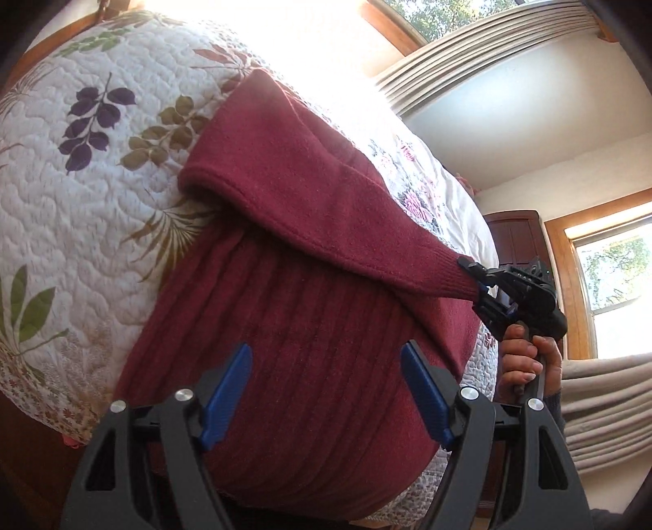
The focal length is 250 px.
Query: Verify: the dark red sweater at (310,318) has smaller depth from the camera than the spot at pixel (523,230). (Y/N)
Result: Y.
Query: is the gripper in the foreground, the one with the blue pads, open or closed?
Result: It's open, with its two blue pads well apart.
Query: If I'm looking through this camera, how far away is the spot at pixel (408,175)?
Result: 33.9 in.
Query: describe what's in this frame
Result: A dark red knit sweater lies on a bed with a leaf-patterned quilt, with a gripper with blue pads in the foreground and a hand holding another black gripper that has hold of the sweater, near curtained windows.
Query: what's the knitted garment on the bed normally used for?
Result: It's worn on the upper body to keep warm.
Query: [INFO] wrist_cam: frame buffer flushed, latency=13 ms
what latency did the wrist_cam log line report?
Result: It reported a latency of 13 ms.
